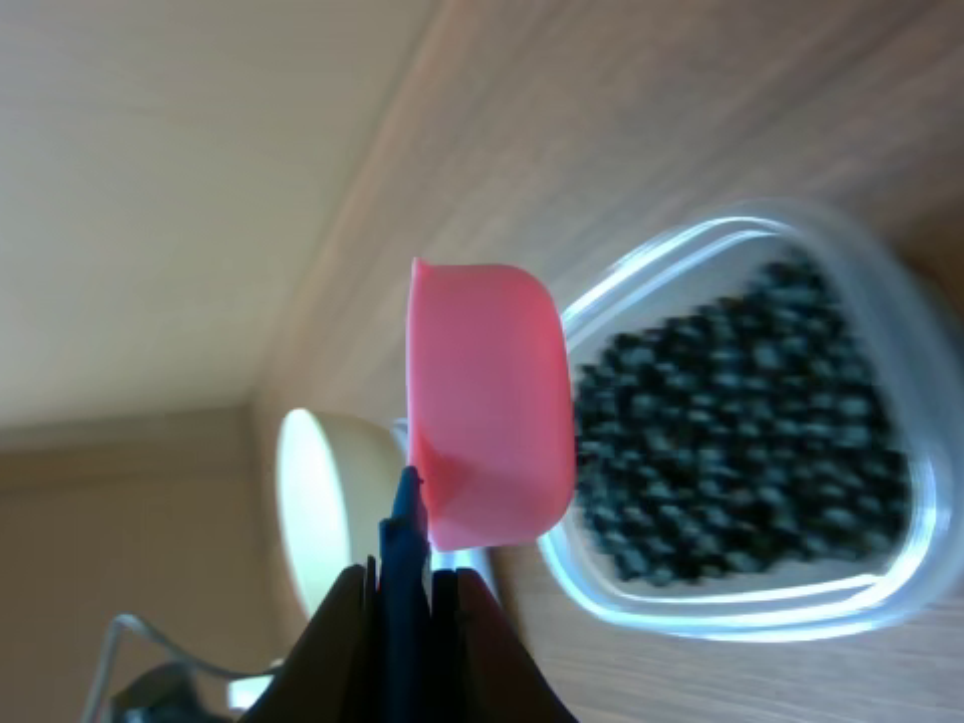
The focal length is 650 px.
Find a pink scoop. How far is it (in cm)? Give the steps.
Position in the image: (491, 404)
Opposite edges: (409, 406), (569, 396)
Size in pixels = sqrt((569 - 409)^2 + (406 - 396)^2) = 160 px
Real size ≈ 3.5 cm
Depth = focal length * real size / size in pixels = 650 * 3.5 / 160 = 14.2 cm
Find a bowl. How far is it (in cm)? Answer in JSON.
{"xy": [808, 601], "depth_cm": 16.9}
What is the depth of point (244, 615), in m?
1.12
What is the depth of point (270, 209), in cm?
66.6
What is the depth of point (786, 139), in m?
0.24
